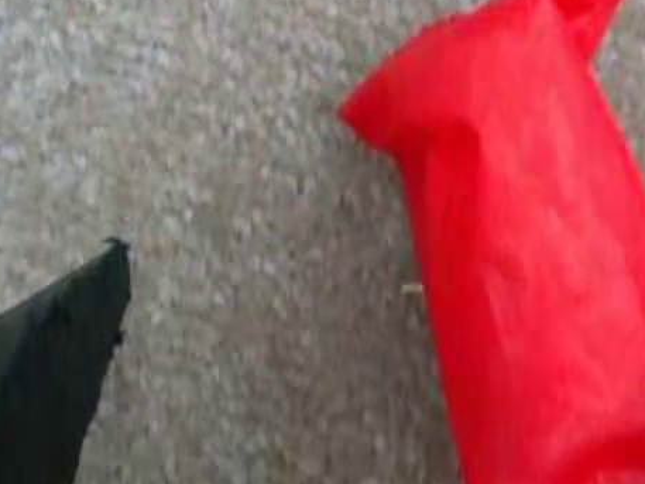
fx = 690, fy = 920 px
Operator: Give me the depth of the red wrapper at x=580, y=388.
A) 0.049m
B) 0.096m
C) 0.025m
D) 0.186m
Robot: B)
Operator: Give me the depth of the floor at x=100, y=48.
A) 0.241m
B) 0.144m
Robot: B)
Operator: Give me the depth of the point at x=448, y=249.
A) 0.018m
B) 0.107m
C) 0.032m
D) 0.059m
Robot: B)
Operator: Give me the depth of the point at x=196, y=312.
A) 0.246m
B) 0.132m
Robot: B)
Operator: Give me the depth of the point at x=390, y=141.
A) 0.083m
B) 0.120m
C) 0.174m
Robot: B)
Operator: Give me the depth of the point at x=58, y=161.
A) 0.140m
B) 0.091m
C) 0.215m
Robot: A)
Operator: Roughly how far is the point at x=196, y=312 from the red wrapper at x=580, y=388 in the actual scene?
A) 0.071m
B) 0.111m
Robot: A)
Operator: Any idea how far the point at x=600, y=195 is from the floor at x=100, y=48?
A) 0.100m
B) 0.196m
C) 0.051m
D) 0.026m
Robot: A)
